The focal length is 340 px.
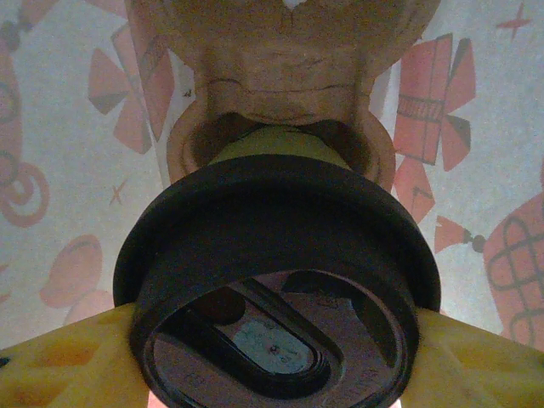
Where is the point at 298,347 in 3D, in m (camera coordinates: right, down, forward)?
(0.007, 0.034, 0.080)

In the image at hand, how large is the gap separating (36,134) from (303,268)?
0.242ft

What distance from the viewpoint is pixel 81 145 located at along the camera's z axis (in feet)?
0.325

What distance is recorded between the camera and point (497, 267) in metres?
0.088

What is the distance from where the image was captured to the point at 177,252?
0.237 feet

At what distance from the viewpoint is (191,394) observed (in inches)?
3.36

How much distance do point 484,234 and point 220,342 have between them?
0.257ft

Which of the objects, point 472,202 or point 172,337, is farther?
point 472,202

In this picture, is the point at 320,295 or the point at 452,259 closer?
the point at 320,295

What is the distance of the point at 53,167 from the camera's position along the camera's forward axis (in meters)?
0.088

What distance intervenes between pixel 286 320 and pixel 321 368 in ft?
0.065

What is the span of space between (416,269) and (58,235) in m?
0.095

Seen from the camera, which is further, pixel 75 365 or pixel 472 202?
pixel 472 202

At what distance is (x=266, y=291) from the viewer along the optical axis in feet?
0.230

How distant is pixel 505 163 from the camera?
0.085 m

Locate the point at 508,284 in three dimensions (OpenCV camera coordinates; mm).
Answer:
(60, 20, 84)

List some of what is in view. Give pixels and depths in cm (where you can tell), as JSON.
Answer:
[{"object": "pulp carrier", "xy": [289, 59]}, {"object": "takeout coffee", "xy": [276, 272], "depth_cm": 6.3}]

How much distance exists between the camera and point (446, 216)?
0.116 metres
